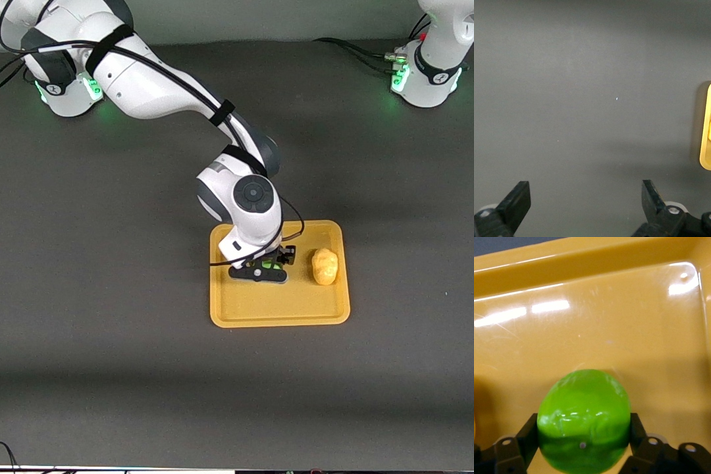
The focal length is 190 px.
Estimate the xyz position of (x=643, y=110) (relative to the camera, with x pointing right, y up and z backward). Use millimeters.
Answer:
(149, 24, -561)

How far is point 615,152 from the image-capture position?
0.584 metres

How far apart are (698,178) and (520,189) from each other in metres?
0.599

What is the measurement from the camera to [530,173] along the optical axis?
0.614m

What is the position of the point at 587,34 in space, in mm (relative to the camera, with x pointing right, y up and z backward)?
(-13, 236, -542)

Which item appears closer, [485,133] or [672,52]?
[672,52]

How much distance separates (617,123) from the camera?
571mm

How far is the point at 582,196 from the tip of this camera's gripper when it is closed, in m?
0.488

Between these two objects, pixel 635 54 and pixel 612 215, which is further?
pixel 612 215

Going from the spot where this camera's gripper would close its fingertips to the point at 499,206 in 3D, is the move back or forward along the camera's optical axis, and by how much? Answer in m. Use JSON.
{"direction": "back", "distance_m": 0.046}

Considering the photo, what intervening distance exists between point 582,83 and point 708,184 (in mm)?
498

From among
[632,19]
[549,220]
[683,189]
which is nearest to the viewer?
[632,19]

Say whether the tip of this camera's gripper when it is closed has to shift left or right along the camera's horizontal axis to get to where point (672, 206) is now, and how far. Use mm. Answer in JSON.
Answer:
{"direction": "right", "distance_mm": 52}

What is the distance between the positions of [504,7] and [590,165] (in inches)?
20.55

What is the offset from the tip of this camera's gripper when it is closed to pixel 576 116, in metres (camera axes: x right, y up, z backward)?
(-0.043, 0.069, -0.414)

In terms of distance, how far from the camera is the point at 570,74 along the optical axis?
56.1 cm

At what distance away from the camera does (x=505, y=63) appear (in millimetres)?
569

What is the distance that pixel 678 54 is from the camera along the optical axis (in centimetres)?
53.2

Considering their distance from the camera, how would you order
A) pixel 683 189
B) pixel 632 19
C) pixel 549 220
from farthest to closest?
1. pixel 549 220
2. pixel 683 189
3. pixel 632 19

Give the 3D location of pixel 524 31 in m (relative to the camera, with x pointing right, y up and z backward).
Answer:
(-0.194, 0.248, -0.553)

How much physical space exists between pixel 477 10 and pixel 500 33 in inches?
3.44

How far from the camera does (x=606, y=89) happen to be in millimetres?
560

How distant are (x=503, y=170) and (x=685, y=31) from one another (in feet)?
2.251

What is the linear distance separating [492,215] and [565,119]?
18.89 inches

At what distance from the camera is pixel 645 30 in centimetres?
52.9

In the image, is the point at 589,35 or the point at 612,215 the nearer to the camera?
the point at 589,35

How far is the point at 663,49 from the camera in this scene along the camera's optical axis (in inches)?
20.97
